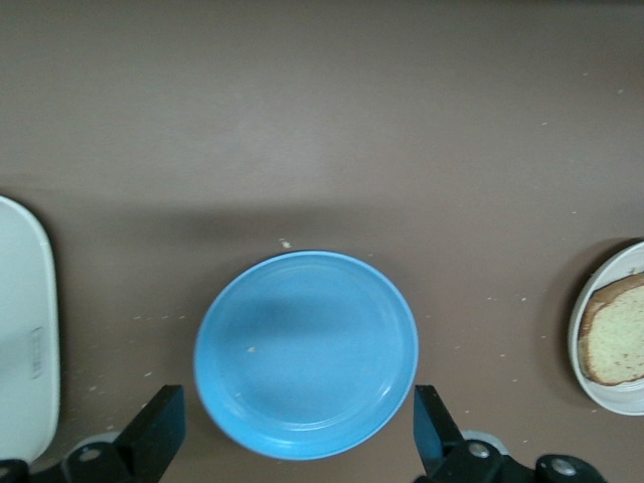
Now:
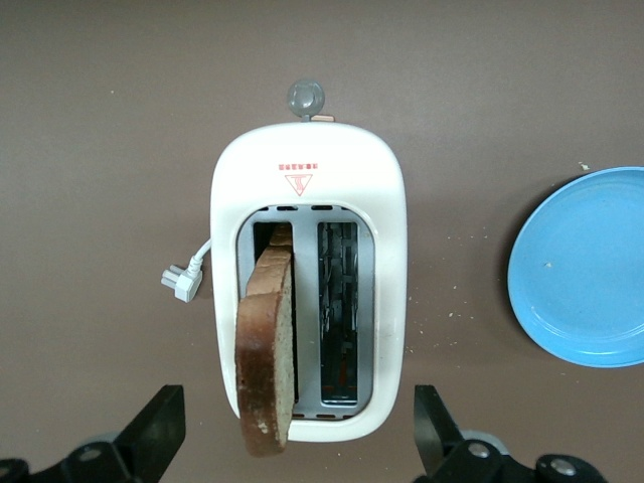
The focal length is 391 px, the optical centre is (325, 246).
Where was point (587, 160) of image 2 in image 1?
[289, 237]
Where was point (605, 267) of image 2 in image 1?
[312, 350]
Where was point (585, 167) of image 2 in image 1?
[286, 245]
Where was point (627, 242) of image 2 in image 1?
[332, 324]
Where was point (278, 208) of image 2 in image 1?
out of view
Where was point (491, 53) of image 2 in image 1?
[176, 111]
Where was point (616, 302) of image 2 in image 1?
[325, 386]
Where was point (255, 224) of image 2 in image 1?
out of view
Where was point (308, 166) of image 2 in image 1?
out of view
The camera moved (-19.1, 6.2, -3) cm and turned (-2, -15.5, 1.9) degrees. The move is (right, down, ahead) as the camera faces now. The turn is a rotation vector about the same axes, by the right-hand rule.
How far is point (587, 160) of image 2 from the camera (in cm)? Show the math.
Match in image 1: (289, 237)
Lens distortion: small
Corrected for the turn = (289, 237) rotated by (2, 15.5, -1.9) degrees = (395, 222)
Disparity in x = 395 − 587 = -192 px
Pixels from centre = 395 − 325 = 70 px
Depth = (focal length × move right − pixels from centre × move ahead) ÷ disparity = (391 × (-19.1) − 70 × (-3)) ÷ (-192) = (-7468.1 − (-210)) ÷ (-192) = -7258.1 ÷ (-192) = 37.8 cm
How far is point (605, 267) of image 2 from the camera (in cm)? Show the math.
Match in image 1: (312, 350)
Lens distortion: small
Corrected for the turn = (312, 350) rotated by (2, 15.5, -1.9) degrees = (423, 337)
Disparity in x = 423 − 605 = -182 px
Pixels from centre = 423 − 325 = 98 px
Depth = (focal length × move right − pixels from centre × move ahead) ÷ disparity = (391 × (-19.1) − 98 × (-3)) ÷ (-182) = (-7468.1 − (-294)) ÷ (-182) = -7174.1 ÷ (-182) = 39.4 cm
